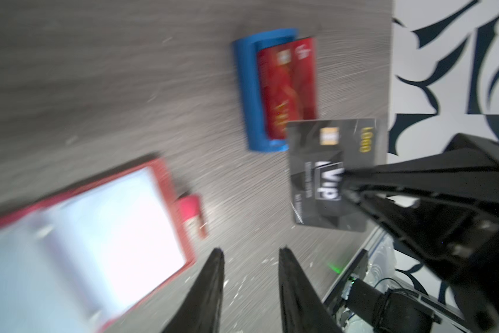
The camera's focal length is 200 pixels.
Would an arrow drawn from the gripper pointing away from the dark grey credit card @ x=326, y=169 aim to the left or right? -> left
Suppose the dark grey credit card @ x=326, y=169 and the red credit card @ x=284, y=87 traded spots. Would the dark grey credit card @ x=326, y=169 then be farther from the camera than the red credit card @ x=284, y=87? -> yes
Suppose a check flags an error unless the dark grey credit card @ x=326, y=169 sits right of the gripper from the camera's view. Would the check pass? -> yes
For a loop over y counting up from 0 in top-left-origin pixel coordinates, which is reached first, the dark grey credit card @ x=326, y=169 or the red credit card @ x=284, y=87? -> the red credit card
